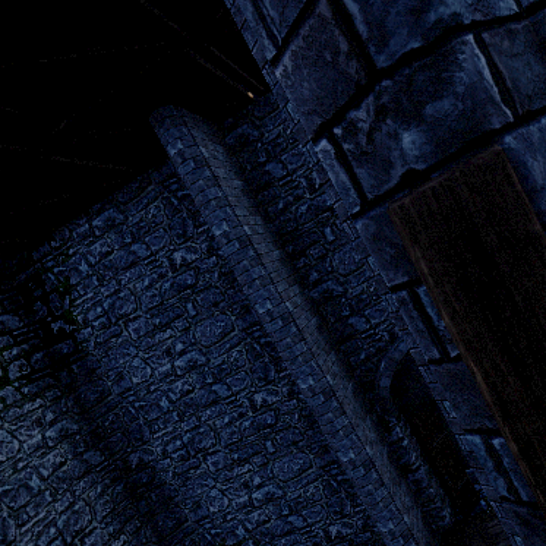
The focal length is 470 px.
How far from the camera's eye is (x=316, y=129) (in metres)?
1.02

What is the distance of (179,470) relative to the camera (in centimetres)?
1124

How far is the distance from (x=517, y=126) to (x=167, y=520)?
1261 centimetres

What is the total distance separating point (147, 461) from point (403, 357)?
21.4ft

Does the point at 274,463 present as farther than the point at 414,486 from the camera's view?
Yes

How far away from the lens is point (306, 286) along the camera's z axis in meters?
9.73

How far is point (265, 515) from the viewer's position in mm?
10705

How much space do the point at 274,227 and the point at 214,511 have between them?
6.82m

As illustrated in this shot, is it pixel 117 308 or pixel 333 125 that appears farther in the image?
pixel 117 308

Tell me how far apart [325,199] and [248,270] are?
2.41 metres

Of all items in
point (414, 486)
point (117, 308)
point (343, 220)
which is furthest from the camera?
point (117, 308)

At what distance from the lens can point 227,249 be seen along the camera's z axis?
8169mm

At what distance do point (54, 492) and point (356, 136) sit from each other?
36.9 feet

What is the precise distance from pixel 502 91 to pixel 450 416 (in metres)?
3.88

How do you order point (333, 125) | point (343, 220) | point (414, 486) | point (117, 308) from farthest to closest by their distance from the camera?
1. point (117, 308)
2. point (414, 486)
3. point (343, 220)
4. point (333, 125)

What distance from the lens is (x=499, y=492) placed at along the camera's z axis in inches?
39.7

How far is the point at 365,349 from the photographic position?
9502 mm

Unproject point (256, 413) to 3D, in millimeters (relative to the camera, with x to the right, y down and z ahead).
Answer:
(-316, 3136, 10447)

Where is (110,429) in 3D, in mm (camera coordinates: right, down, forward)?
(-3702, 3685, 11520)

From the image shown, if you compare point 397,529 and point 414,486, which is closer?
point 397,529

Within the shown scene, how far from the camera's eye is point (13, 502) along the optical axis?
368 inches

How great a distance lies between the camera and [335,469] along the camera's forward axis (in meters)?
10.0

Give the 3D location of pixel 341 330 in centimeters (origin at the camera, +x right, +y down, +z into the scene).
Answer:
(146, 120, 961)
